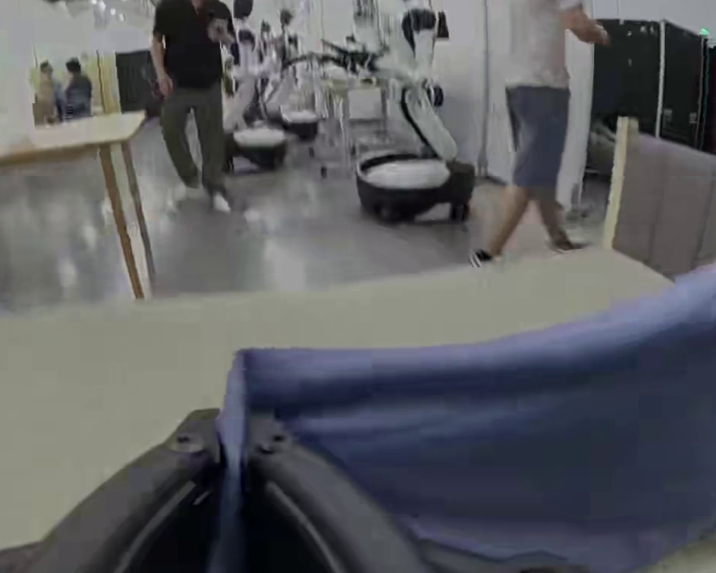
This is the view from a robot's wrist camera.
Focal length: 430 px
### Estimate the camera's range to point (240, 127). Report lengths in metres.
3.521 m

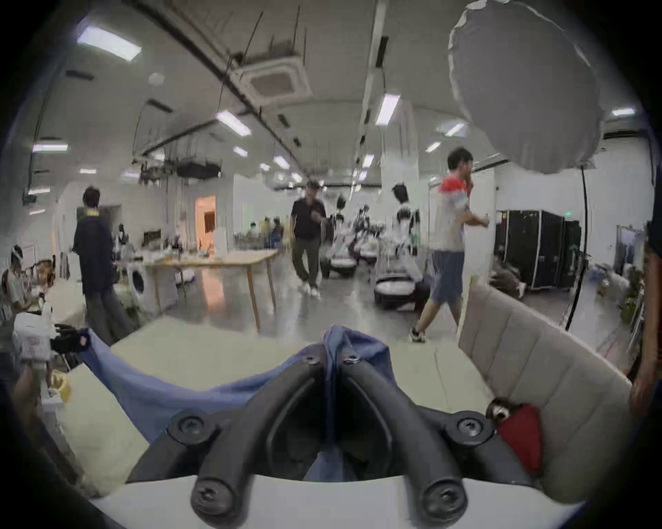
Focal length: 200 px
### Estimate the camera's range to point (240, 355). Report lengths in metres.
0.869 m

